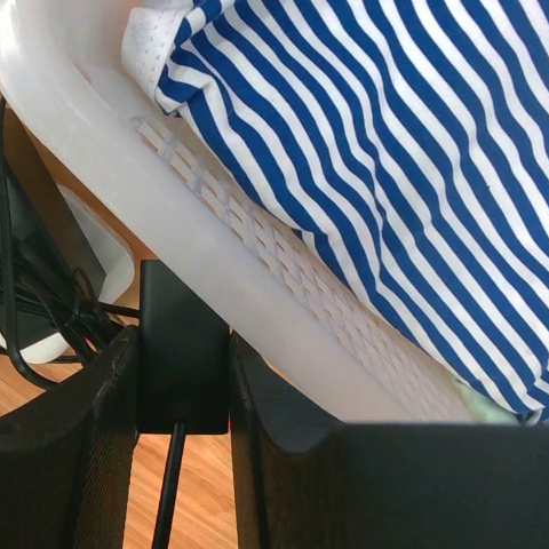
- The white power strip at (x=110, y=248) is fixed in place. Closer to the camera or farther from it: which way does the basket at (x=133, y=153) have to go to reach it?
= farther
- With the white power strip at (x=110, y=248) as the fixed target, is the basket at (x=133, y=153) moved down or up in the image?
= down
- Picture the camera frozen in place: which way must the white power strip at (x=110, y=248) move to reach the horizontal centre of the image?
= right
